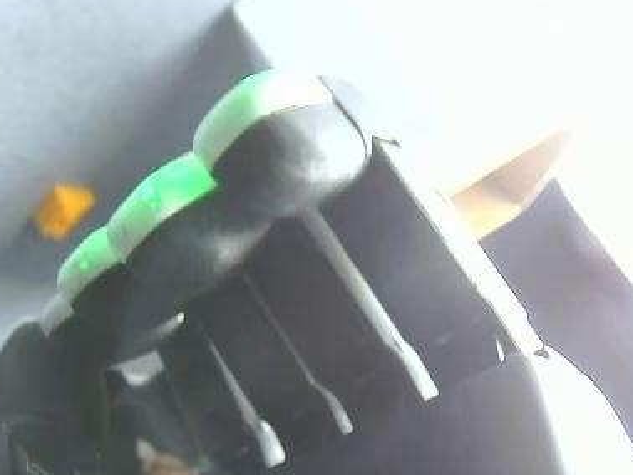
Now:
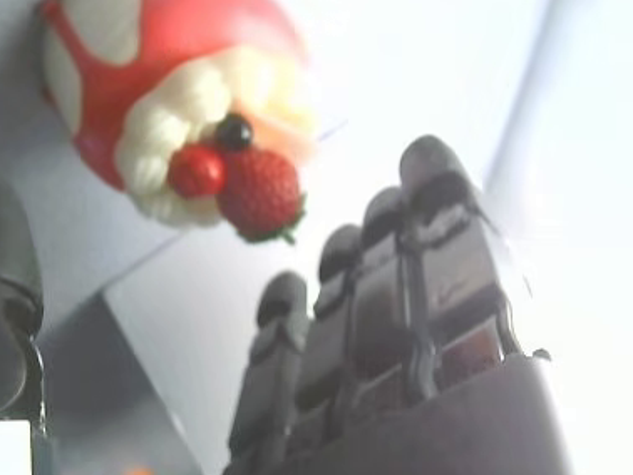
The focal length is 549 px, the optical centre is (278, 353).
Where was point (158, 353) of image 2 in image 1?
[278, 47]
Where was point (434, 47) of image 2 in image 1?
out of view
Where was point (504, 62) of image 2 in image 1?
out of view
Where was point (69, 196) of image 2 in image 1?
out of view
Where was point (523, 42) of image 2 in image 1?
out of view
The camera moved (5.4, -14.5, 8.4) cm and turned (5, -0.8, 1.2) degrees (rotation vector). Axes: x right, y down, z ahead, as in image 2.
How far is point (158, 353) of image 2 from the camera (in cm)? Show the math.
Same point in image 1: (278, 47)
Lens distortion: small
Without the rotation = (278, 47) rotated by (-5, 0.8, -1.2) degrees = (280, 107)
Parallax in y = 107 - 353 = -246 px
Pixels from centre = 107 - 353 = -246 px
Depth = (focal length * move down - pixels from centre * move ahead) / parallax = (549 * (-14.5) - (-246) * 8.4) / (-246) = (-7960.5 - (-2066.4)) / (-246) = -5894.1 / (-246) = 24.0 cm
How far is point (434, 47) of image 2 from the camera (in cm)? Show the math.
Same point in image 1: out of view, so can't triangulate
Estimated depth ≈ 24.8 cm
